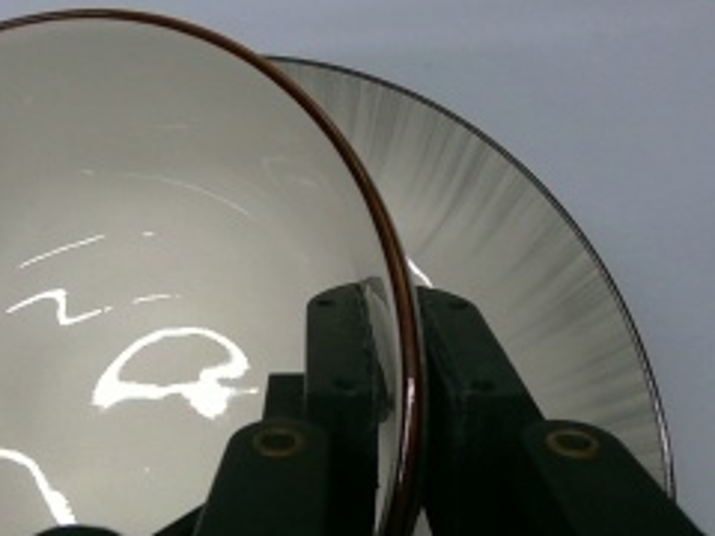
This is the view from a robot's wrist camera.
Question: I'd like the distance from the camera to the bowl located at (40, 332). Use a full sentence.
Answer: The z-distance from the camera to the bowl located at (40, 332) is 0.118 meters.

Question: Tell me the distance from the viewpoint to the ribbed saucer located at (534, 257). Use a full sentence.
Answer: The scene depth at the ribbed saucer located at (534, 257) is 0.131 meters.

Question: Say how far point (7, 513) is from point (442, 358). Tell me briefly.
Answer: The distance of point (7, 513) from point (442, 358) is about 0.086 meters.

